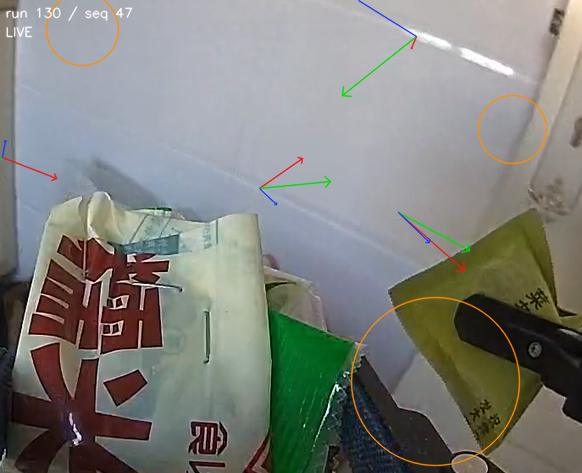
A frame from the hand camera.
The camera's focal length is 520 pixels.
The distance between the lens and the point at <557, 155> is 48.7 cm.
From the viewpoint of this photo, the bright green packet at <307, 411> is 11.3 cm away.
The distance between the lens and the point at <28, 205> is 109.2 cm.
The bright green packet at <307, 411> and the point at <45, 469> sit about 5.8 cm from each other.
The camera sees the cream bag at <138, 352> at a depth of 11.4 cm.
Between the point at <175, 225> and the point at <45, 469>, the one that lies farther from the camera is the point at <175, 225>.
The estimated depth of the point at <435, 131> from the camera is 66.8 cm.
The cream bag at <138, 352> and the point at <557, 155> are 49.4 cm apart.
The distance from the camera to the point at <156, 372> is 11.2 cm.
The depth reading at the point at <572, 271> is 52.2 cm.
